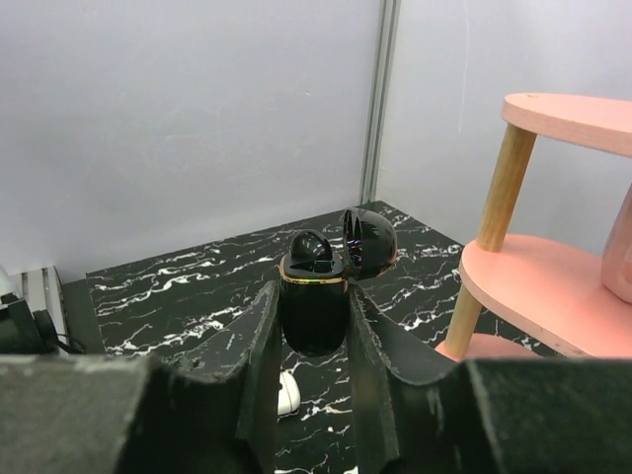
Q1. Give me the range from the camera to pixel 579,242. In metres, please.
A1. 0.649

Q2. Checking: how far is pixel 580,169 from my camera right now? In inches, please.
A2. 24.3

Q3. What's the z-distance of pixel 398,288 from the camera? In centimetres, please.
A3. 69.5

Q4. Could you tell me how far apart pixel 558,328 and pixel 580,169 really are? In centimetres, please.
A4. 40.8

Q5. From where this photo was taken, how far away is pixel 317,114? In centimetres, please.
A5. 86.2

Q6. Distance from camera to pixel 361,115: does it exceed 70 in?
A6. no

